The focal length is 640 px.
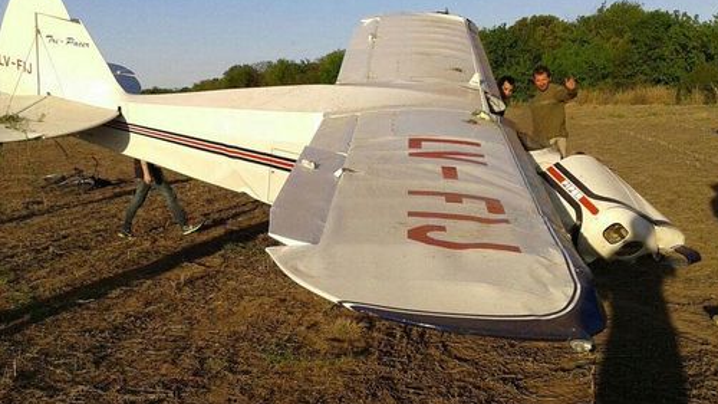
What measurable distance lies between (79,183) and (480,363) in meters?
11.0

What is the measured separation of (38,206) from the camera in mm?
11588

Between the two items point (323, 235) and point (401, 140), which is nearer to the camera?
point (323, 235)

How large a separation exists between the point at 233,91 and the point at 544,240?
17.0 feet

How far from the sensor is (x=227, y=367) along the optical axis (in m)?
4.68

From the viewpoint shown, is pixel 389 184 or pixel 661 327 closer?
pixel 389 184

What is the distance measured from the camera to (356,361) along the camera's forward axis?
15.5 feet

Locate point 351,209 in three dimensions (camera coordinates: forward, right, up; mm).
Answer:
(3754, -47, -42)

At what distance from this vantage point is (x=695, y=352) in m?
4.68

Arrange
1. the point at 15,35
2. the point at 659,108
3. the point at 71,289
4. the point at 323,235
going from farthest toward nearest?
the point at 659,108, the point at 15,35, the point at 71,289, the point at 323,235

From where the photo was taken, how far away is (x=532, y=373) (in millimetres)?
4487

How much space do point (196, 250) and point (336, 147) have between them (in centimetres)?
363

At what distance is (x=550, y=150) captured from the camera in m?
6.60

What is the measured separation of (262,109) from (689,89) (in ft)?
105

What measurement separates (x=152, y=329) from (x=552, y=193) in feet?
12.5

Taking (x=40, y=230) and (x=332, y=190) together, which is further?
(x=40, y=230)

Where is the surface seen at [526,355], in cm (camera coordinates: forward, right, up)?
(476, 124, -114)

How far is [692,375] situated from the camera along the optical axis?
4.32 meters

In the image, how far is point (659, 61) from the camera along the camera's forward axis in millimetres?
38656

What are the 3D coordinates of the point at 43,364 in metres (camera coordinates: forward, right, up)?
(4.75, -2.38, -1.22)

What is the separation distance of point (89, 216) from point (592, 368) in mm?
8624

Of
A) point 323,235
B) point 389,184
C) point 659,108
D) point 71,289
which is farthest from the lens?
point 659,108

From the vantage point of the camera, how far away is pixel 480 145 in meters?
4.96
